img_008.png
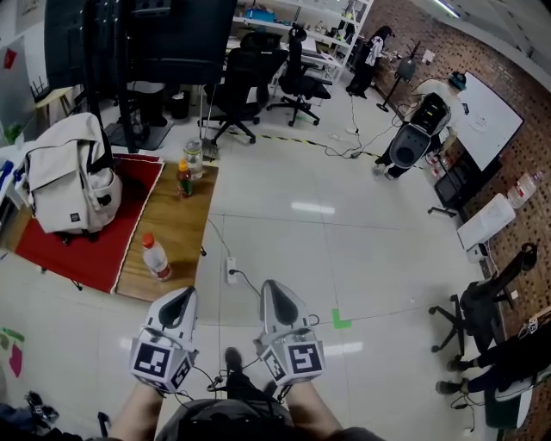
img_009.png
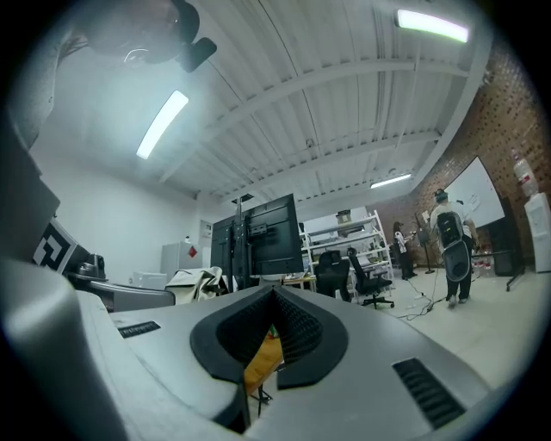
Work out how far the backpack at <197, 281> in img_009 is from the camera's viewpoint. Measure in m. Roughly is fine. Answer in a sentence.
The backpack at <197, 281> in img_009 is at a depth of 0.6m.
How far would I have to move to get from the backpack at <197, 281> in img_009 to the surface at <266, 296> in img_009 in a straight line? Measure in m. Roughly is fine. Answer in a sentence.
The straight-line distance between the backpack at <197, 281> in img_009 and the surface at <266, 296> in img_009 is 0.7m.
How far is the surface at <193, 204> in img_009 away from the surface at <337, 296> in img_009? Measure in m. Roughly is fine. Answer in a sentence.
The distance from the surface at <193, 204> in img_009 to the surface at <337, 296> in img_009 is 3.4m.
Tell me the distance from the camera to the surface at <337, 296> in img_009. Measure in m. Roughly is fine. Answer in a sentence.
The z-distance from the camera to the surface at <337, 296> in img_009 is 1.5m.
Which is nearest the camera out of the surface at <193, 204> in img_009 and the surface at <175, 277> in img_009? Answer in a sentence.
In the depth comparison of the surface at <193, 204> in img_009 and the surface at <175, 277> in img_009, the closer one is the surface at <175, 277> in img_009.
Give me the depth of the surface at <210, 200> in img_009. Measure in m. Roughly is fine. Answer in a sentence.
The surface at <210, 200> in img_009 sits 3.1m from the camera.
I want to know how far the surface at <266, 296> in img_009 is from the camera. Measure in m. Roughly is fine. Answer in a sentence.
The estimated depth of the surface at <266, 296> in img_009 from the camera is 0.1m.
